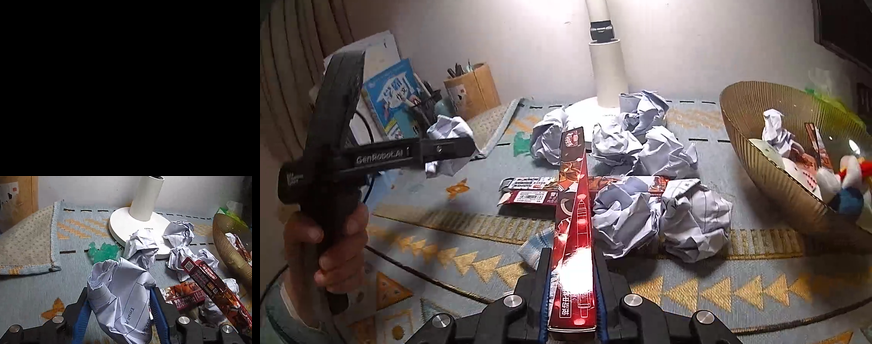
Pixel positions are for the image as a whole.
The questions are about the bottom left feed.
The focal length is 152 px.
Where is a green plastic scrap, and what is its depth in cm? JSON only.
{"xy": [103, 251], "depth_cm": 23.6}
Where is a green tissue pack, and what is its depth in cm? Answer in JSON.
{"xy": [230, 210], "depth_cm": 46.0}
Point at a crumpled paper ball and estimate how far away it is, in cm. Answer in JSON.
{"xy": [122, 297], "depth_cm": 10.5}
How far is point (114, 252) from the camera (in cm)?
24.0
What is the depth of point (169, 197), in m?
0.398
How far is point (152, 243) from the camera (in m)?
0.212
